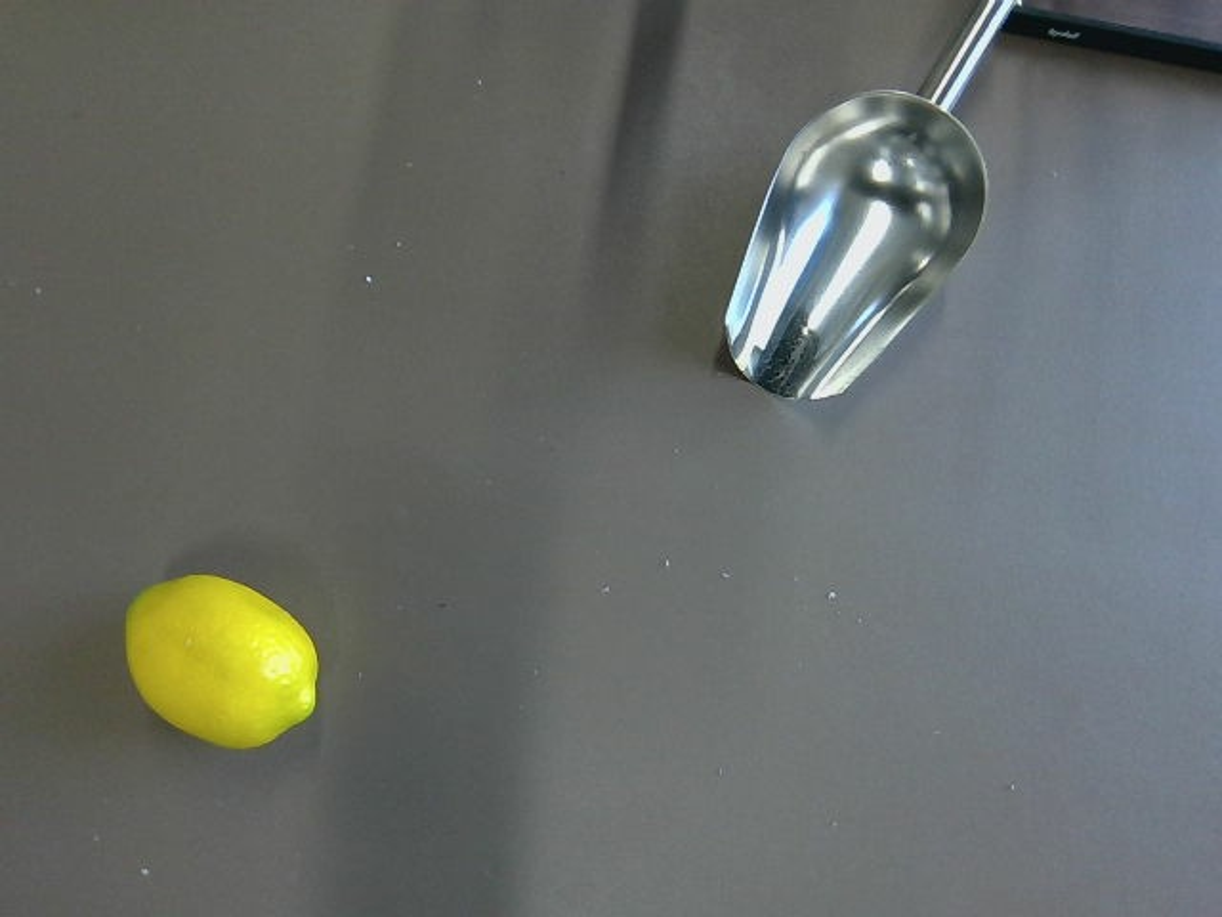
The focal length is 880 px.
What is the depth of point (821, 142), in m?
0.401
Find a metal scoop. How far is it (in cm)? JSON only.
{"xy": [871, 211], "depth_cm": 41.0}
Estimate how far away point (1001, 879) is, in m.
0.398
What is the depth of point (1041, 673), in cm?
40.8
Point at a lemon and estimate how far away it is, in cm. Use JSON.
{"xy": [222, 660], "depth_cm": 36.3}
